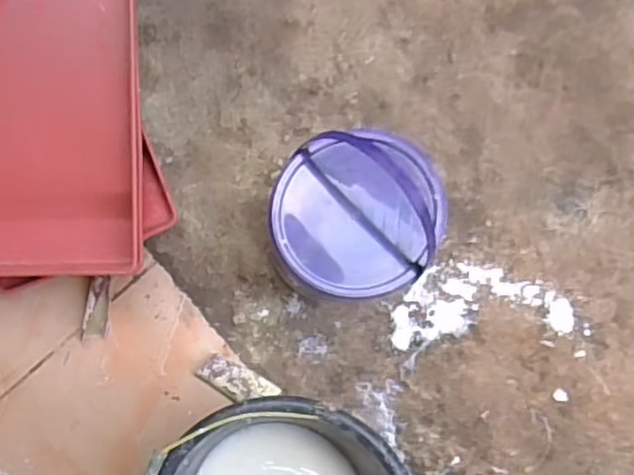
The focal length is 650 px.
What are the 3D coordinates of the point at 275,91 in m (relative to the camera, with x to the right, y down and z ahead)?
(-0.069, -0.199, 0.972)

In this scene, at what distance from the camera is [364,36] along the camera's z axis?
1.002 m

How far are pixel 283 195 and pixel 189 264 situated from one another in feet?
0.721

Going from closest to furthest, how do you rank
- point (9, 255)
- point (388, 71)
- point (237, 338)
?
point (9, 255) < point (237, 338) < point (388, 71)

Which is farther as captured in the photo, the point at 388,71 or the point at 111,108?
the point at 388,71

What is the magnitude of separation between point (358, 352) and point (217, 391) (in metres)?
0.200

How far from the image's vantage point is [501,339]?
950 millimetres

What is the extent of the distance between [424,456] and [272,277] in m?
0.318

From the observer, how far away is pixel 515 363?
37.20 inches

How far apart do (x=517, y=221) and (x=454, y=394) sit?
24.5cm

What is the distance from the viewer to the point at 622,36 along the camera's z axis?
3.405ft

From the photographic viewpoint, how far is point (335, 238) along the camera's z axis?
0.786 meters

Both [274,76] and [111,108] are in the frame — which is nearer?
[111,108]

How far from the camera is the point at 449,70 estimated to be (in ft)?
3.305

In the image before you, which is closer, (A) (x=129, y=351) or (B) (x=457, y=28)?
(A) (x=129, y=351)

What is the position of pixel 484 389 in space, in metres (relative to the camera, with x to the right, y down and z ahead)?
(0.212, 0.209, 0.933)

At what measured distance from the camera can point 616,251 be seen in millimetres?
986

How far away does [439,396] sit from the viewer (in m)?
0.926

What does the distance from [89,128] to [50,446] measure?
0.450 meters

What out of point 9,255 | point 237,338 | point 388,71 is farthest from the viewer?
point 388,71

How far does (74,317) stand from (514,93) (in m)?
0.672

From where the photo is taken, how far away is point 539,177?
99.7 cm

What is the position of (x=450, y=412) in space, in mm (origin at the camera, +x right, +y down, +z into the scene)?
(171, 240, 924)
